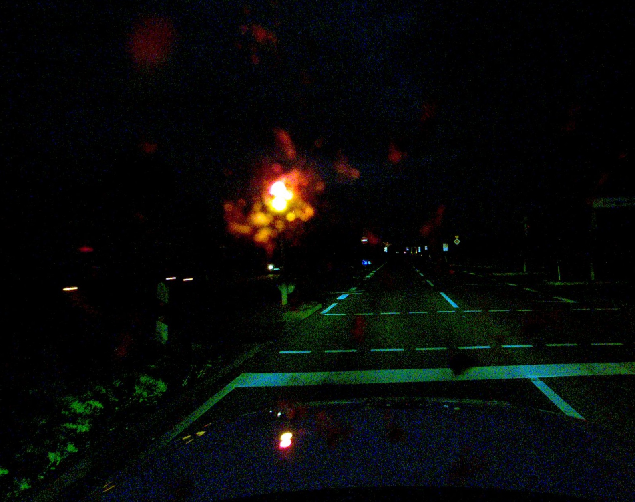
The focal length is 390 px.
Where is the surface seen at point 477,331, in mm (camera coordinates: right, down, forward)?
(2948, 1489, 6864)

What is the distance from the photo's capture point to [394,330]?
7.39 metres

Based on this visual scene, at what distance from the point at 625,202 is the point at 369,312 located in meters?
14.1

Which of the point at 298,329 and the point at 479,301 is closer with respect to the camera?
the point at 298,329

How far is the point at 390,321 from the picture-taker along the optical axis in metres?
8.45

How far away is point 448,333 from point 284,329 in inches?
128

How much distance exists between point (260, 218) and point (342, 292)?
5895 mm

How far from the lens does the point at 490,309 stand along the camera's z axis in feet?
31.2

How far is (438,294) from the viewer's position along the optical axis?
1328cm

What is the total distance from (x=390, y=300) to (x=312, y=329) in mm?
4925

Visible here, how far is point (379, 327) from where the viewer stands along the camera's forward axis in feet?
25.8

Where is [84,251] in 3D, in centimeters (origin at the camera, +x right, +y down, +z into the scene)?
(-673, 2, 1286)

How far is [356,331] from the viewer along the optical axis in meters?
7.53

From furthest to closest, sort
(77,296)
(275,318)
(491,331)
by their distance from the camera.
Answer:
(77,296) > (275,318) > (491,331)

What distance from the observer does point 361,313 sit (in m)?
9.75

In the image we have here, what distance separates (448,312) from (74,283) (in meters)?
11.4

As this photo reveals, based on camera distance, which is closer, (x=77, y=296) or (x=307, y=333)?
(x=307, y=333)

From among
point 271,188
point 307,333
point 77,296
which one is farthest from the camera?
point 77,296

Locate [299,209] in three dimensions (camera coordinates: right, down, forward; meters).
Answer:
(-0.48, -1.15, 11.29)

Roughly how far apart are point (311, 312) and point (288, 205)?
3098mm

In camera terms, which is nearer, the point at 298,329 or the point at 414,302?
the point at 298,329

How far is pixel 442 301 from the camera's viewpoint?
11288 millimetres

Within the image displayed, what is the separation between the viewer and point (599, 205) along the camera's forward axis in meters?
15.5
